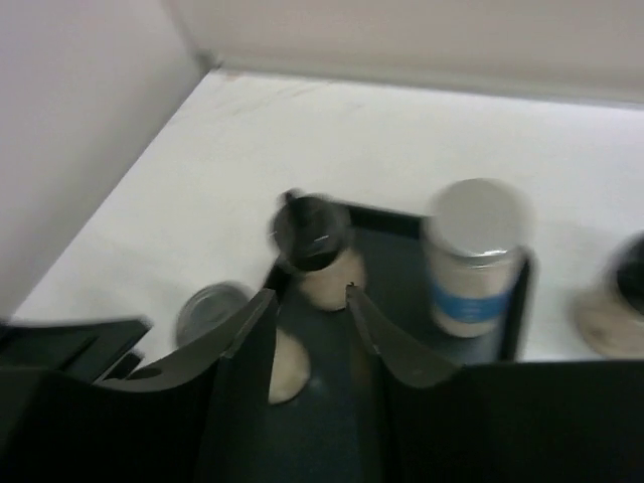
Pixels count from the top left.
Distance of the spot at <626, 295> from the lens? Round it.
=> 0.25m
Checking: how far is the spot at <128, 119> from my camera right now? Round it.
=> 0.65m
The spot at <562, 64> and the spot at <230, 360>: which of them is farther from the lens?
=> the spot at <562, 64>
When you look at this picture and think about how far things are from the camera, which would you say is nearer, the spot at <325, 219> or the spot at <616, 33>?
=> the spot at <325, 219>
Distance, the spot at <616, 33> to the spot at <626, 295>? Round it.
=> 0.32m
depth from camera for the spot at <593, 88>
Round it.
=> 0.46m
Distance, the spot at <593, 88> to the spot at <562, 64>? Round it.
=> 0.05m
